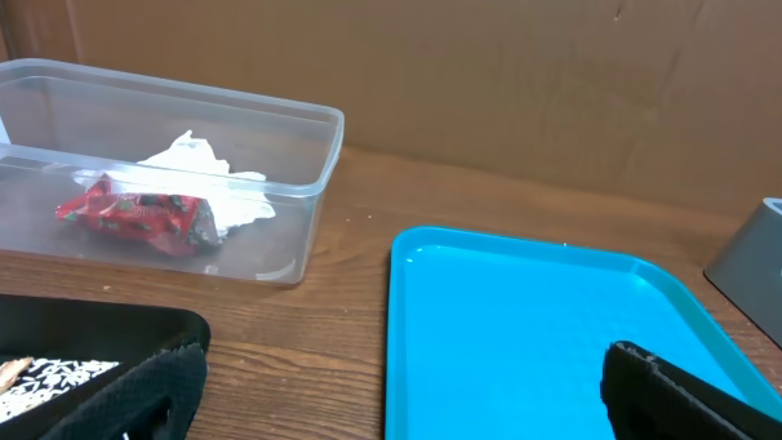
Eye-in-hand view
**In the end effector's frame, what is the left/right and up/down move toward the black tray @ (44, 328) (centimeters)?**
left by 21.1 centimeters / down by 9.7 centimeters

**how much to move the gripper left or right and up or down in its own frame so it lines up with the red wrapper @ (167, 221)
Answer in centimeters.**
left by 17.6 centimeters / down by 7.1 centimeters

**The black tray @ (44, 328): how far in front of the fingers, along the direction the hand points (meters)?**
0.116 meters

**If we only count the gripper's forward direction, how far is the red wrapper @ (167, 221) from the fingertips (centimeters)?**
20.1 centimeters

